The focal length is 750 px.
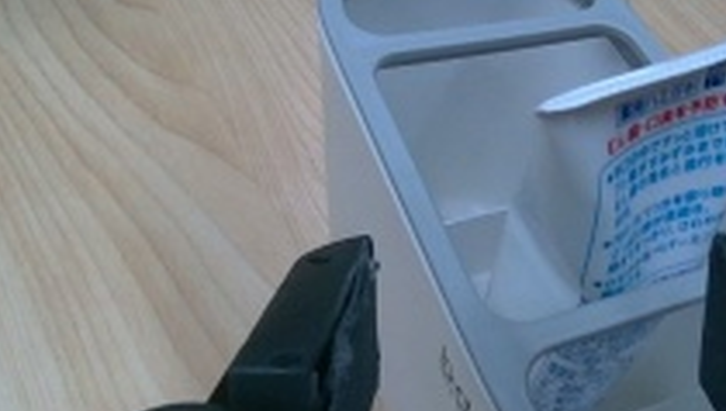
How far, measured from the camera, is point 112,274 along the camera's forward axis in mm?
266

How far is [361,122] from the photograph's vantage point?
15.9 centimetres

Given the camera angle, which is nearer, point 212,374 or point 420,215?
point 420,215

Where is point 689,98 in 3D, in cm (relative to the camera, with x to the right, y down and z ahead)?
(5.7, -1.9, 12.5)

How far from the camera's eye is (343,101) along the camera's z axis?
17.1cm

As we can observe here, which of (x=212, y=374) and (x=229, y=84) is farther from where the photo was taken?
(x=229, y=84)

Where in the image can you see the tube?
[672,164]

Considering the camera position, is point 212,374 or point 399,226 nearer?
point 399,226

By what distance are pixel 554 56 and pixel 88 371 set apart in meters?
0.17

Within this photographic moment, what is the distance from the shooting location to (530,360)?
0.13m

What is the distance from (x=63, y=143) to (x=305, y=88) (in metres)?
0.09

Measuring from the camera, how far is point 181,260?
27.1 centimetres

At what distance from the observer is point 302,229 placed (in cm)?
28.0

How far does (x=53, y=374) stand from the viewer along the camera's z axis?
244mm

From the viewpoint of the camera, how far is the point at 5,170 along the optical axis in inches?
11.52

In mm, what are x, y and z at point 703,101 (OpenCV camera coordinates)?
(60, -18, 126)

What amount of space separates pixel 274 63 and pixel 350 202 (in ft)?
0.51

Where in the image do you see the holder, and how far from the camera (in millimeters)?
[437, 257], 138 millimeters

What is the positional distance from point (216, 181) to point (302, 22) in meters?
0.10
